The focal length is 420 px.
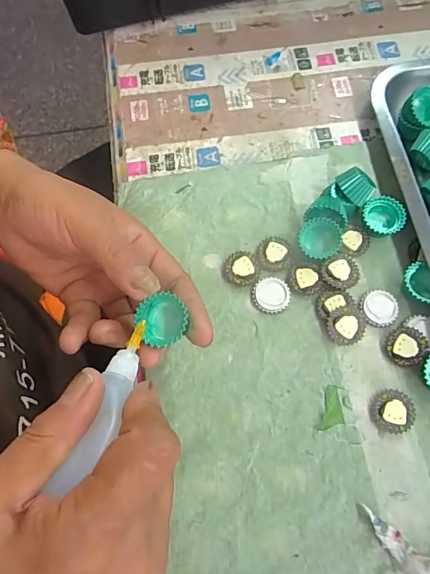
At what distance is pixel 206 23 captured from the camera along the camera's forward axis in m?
0.416

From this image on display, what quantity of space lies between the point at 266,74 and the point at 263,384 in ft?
0.946

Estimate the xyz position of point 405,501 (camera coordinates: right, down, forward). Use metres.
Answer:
(0.125, 0.140, 0.274)

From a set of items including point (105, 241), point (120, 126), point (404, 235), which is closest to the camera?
point (105, 241)

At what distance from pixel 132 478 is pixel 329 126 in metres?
0.335

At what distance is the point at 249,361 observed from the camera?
1.001 ft

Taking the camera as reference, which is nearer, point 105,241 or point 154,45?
point 105,241

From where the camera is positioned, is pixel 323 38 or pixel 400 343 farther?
pixel 323 38

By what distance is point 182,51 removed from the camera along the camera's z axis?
40.5cm

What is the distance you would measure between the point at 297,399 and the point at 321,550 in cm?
9.3

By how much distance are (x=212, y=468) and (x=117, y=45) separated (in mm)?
393

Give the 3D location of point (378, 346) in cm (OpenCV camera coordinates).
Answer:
(12.1, 4.4, 31.0)

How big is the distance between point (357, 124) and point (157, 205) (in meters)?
0.194

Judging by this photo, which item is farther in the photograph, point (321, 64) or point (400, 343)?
point (321, 64)

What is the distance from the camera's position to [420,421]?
29.1 centimetres

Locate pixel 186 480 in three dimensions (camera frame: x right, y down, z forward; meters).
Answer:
(-0.019, 0.128, 0.277)

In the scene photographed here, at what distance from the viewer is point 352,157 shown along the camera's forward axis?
36.4 centimetres

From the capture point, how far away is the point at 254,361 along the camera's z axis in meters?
0.305

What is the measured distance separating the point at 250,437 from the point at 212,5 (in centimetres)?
40.8

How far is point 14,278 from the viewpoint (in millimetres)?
374

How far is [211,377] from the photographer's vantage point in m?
0.302

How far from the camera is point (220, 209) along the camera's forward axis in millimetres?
348

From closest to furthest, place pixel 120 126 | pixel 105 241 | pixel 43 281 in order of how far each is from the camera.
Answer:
pixel 105 241
pixel 43 281
pixel 120 126
